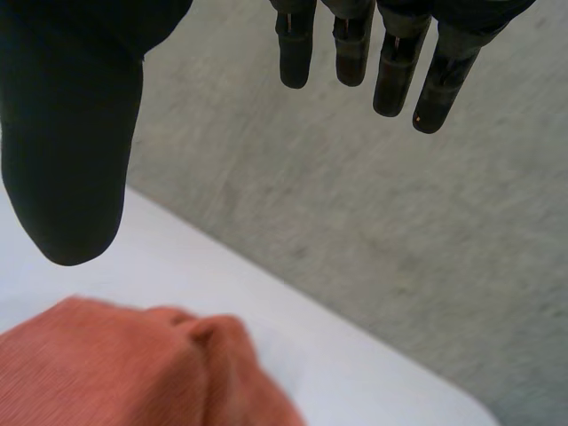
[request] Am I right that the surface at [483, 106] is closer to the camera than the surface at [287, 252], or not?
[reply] yes
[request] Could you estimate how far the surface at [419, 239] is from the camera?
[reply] 0.629 metres
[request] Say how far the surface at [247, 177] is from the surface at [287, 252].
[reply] 0.169 metres
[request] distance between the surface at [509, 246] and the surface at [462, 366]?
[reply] 0.238 metres
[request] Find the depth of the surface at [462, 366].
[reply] 0.637 metres
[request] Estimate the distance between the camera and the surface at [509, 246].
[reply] 0.589 metres
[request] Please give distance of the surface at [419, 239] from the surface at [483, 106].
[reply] 0.246 metres
